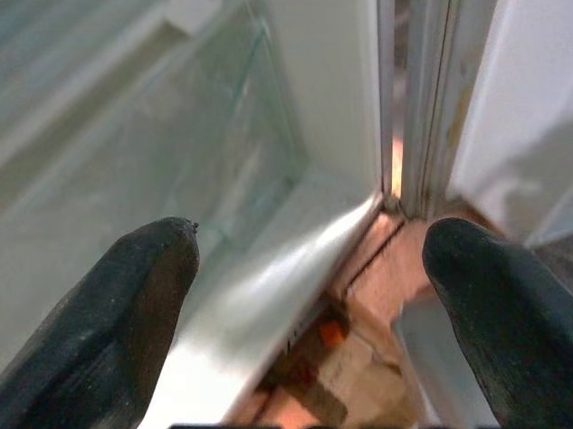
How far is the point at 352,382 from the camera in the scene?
20.94 inches

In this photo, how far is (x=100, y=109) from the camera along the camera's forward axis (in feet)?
0.639

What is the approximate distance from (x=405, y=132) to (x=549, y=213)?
11.9cm

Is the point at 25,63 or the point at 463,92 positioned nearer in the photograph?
the point at 25,63

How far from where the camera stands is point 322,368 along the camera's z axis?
55.1cm

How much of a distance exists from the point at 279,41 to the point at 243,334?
262 mm

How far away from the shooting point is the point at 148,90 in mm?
215

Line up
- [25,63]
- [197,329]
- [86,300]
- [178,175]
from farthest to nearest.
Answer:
[197,329] > [178,175] > [25,63] > [86,300]

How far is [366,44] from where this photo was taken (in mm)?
242

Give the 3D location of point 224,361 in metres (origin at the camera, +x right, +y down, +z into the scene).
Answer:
(-0.057, 0.138, 0.345)

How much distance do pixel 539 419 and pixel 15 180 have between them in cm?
21.7

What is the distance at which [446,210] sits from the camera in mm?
381

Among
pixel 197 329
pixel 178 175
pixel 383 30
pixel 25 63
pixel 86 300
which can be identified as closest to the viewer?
pixel 86 300

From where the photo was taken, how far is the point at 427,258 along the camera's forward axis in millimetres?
100

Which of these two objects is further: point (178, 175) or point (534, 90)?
point (178, 175)

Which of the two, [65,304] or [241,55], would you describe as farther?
[241,55]

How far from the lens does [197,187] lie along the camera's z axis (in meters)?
0.301

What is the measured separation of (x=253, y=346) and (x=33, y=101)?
0.868 ft

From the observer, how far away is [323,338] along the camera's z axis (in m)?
0.566

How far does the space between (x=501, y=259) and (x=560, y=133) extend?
0.600 ft

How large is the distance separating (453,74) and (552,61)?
2.17 inches

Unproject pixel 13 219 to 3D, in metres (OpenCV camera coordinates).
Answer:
(-0.141, 0.003, 0.190)

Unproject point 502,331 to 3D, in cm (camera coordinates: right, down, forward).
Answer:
(4.1, 2.2, 6.9)
